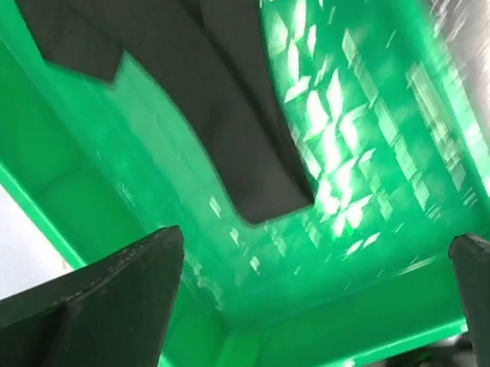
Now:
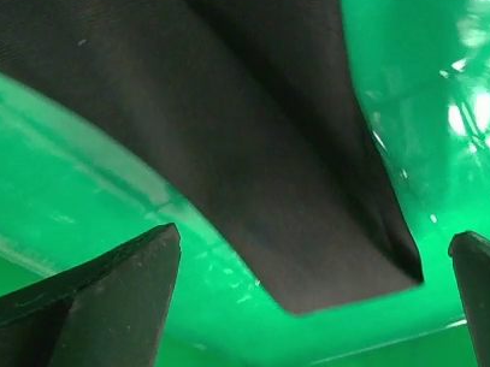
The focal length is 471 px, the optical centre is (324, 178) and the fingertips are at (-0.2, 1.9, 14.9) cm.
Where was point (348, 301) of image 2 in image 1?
[278, 215]
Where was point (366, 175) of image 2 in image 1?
[279, 130]
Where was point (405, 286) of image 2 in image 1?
[302, 208]
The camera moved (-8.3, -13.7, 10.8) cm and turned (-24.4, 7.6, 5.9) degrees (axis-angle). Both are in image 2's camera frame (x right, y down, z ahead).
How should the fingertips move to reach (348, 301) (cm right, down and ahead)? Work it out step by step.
In image 1: (278, 215)
Lens distortion: small
Corrected for the turn = (278, 215) rotated by (24.4, -7.6, -5.9) degrees = (202, 15)
Disparity in y = 15 − 301 = -286 px
Pixels from centre = 15 − 178 = -163 px
Depth = (focal length × move down − pixels from centre × move ahead) / disparity = (471 × (-13.7) − (-163) × 10.8) / (-286) = (-6452.7 − (-1760.4)) / (-286) = -4692.3 / (-286) = 16.4 cm
Right of the camera = (x − centre x) × depth / focal length = (348 − 324) × 16.4 / 471 = 0.8 cm
Down from the camera = (y − centre y) × depth / focal length = (301 − 178) × 16.4 / 471 = 4.3 cm
Offset = (right, down, depth) − fingertips = (0.8, 4.3, 16.4) − (-0.2, 1.9, 14.9) = (1.0, 2.4, 1.5) cm
Would closing now pinch that exact spot? no
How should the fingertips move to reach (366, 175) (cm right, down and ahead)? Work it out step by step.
In image 1: (279, 130)
Lens distortion: small
Corrected for the turn = (279, 130) rotated by (24.4, -7.6, -5.9) degrees = (185, -91)
Disparity in y = -91 − 175 = -266 px
Pixels from centre = -91 − 178 = -269 px
Depth = (focal length × move down − pixels from centre × move ahead) / disparity = (471 × (-13.7) − (-269) × 10.8) / (-266) = (-6452.7 − (-2905.2)) / (-266) = -3547.5 / (-266) = 13.3 cm
Right of the camera = (x − centre x) × depth / focal length = (366 − 324) × 13.3 / 471 = 1.2 cm
Down from the camera = (y − centre y) × depth / focal length = (175 − 178) × 13.3 / 471 = -0.1 cm
Offset = (right, down, depth) − fingertips = (1.2, -0.1, 13.3) − (-0.2, 1.9, 14.9) = (1.4, -2.0, -1.6) cm
Would closing now pinch that exact spot? no
